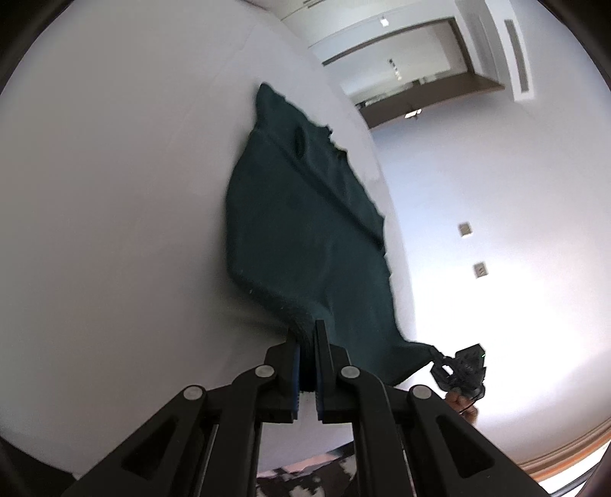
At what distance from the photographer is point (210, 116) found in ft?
0.72

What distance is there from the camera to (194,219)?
0.585ft

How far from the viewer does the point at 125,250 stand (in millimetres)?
123

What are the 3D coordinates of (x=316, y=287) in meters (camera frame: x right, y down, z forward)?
(0.014, 0.032, 0.294)

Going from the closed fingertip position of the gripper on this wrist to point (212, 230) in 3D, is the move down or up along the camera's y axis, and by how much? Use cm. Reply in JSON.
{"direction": "up", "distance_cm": 6.2}

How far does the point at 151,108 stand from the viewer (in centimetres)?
15.1

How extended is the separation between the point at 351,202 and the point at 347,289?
0.660 feet

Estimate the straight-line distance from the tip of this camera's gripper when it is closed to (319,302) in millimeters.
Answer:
165

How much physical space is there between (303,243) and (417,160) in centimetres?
203.6

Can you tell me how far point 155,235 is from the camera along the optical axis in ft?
0.48

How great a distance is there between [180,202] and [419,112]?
8.646ft

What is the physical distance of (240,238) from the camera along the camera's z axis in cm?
21.5

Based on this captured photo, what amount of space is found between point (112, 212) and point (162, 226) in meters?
0.04

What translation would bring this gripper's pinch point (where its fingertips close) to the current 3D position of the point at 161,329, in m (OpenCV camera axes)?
(-0.099, 0.012, 0.004)

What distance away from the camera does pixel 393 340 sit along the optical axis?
1.473ft

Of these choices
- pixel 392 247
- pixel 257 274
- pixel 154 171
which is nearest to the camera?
pixel 154 171

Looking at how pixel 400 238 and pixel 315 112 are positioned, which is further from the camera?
pixel 400 238

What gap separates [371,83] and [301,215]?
3.78m

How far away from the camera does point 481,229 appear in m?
1.31

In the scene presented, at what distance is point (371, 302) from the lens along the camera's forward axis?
0.42 m

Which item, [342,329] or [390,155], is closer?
[342,329]

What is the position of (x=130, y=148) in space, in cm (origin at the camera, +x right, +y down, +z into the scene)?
(-14.1, -9.1, 13.2)

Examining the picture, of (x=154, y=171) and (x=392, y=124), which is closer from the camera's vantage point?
(x=154, y=171)

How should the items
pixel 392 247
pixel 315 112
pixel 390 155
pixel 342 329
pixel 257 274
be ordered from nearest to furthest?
pixel 257 274 < pixel 342 329 < pixel 315 112 < pixel 392 247 < pixel 390 155

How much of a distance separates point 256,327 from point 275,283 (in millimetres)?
52

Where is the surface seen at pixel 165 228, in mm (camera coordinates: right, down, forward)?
(-105, -25, 153)

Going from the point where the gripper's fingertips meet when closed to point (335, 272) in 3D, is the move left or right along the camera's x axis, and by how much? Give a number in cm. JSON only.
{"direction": "right", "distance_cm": 4.5}
